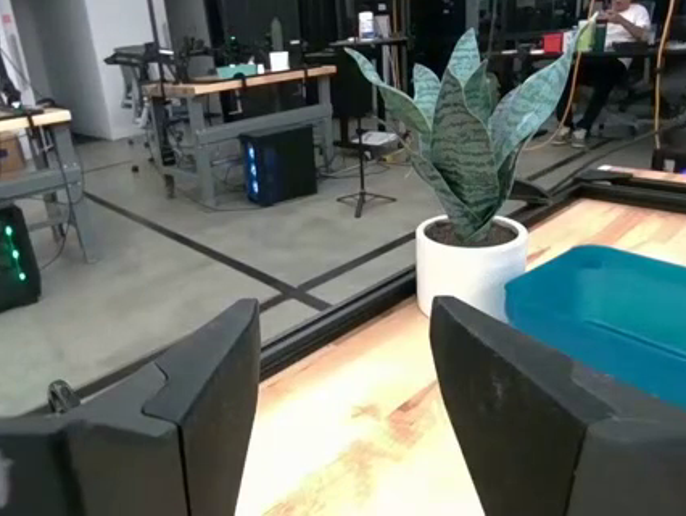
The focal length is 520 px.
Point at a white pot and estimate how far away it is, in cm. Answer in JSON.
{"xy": [466, 273], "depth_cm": 43.5}
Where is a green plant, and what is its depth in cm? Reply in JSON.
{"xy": [472, 128], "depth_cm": 37.5}
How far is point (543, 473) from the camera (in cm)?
6.6
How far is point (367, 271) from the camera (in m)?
2.541
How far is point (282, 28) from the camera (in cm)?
345.2
